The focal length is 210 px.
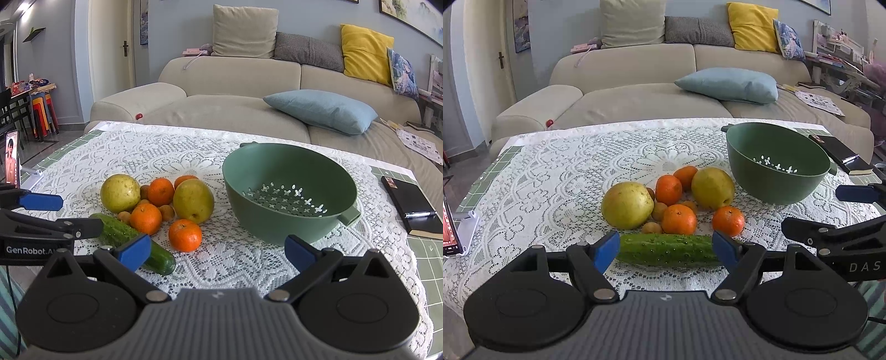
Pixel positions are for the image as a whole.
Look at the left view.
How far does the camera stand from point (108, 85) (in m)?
2.265

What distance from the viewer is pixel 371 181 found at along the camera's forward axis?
1.353 feet

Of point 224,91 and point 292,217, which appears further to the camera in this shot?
point 224,91

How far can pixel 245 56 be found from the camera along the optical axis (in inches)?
46.83

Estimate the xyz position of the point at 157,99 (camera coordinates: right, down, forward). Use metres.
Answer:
(-0.336, -0.483, 1.046)

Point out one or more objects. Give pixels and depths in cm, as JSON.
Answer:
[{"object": "green colander", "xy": [287, 191], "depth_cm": 37.2}]

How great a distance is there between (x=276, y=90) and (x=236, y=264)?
46.99 inches

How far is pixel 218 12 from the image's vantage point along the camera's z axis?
105.1cm

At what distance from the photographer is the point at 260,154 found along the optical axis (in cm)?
35.5

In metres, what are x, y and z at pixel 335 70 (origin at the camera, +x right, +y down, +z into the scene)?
(0.764, -0.759, 1.043)

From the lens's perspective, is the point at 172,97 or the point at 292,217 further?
the point at 172,97

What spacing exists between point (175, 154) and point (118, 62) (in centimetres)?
278.3

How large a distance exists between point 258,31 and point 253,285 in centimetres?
145.8

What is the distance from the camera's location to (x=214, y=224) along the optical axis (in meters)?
0.307

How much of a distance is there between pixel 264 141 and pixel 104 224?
476 millimetres

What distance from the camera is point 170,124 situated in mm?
748

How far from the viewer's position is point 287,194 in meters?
0.367

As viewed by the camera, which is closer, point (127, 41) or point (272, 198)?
point (272, 198)
